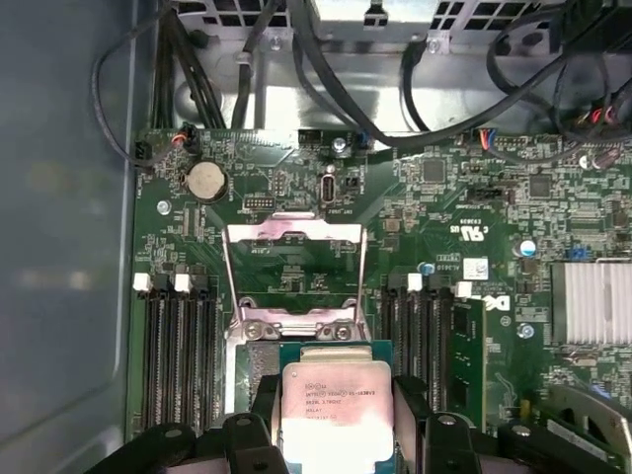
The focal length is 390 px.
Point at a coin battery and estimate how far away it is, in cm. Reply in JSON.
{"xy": [205, 180], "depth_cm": 20.8}
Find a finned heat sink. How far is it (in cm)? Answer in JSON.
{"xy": [592, 301], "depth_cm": 19.5}
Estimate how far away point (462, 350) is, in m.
0.187
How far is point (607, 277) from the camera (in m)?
0.198
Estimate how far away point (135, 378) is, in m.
0.205
